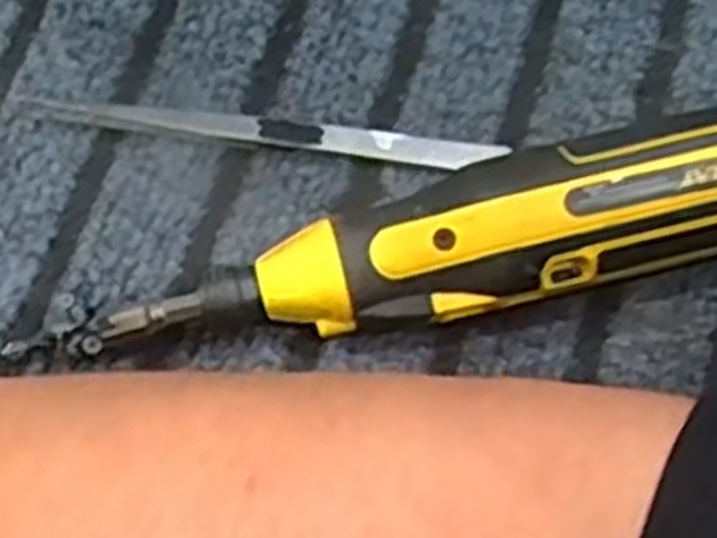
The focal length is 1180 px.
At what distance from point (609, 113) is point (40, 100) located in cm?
15.9

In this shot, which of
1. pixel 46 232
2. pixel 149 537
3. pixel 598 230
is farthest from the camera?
pixel 46 232

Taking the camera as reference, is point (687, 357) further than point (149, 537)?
Yes

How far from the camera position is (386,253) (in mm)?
286

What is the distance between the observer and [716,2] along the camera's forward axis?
347 mm

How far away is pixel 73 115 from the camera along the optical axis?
32.6cm

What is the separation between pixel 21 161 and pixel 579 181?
0.493 ft

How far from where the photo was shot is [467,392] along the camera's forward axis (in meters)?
0.212

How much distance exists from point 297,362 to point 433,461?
0.368ft

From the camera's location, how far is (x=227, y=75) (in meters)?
0.334

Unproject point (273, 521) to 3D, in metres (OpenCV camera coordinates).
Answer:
(-0.014, 0.040, 0.186)

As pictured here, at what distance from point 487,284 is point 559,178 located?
0.031m

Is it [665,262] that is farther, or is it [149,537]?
[665,262]

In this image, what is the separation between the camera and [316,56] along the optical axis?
337 millimetres

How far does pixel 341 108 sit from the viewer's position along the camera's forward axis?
0.331 meters

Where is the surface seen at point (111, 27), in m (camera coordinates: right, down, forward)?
(-0.070, -0.069, 0.339)

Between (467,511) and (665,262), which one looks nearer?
(467,511)

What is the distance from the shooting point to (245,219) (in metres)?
0.318

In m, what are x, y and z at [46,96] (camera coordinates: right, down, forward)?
(-0.086, -0.048, 0.329)

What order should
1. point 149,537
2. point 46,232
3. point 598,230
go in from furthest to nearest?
point 46,232 > point 598,230 > point 149,537

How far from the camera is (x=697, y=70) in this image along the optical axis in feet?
1.117

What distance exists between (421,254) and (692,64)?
0.113 metres
